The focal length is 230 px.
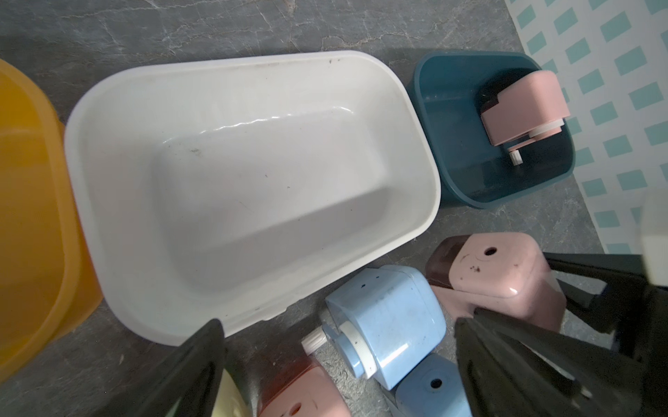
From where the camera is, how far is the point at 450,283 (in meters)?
0.19

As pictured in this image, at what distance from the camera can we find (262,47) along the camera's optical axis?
0.25m

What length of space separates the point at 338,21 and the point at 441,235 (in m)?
0.28

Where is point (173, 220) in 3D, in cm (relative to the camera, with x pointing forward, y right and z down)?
(18.8, -13.2, 1.4)

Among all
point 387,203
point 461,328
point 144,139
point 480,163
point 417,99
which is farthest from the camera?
point 480,163

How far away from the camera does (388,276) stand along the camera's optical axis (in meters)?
0.18

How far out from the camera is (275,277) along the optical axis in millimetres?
207

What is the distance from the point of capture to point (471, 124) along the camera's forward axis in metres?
0.34

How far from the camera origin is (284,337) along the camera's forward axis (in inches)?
7.95

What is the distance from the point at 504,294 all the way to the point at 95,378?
282mm

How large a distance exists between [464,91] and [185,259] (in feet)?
1.31

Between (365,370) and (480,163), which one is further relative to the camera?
(480,163)

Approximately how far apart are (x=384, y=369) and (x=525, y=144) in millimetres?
340

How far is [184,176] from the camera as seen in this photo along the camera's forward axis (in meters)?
0.20

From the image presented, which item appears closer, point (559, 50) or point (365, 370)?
point (365, 370)

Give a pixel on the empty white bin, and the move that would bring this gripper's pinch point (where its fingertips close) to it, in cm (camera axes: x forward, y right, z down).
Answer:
(216,63), offset (6.6, -8.4, -14.1)

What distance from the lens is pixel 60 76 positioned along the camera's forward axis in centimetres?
18.3

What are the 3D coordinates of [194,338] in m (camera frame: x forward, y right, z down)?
(0.082, -0.050, 0.045)
